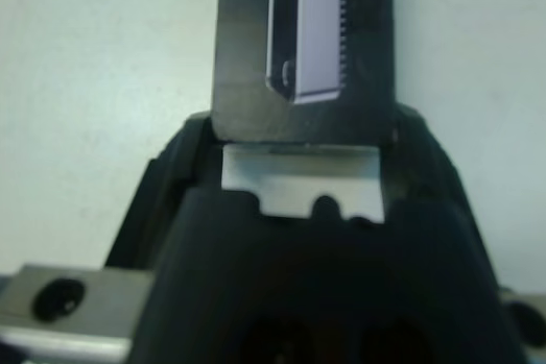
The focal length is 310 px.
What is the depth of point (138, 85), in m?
0.145
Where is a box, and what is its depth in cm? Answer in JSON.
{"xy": [323, 95], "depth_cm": 9.0}
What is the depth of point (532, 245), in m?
0.133
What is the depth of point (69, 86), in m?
0.145
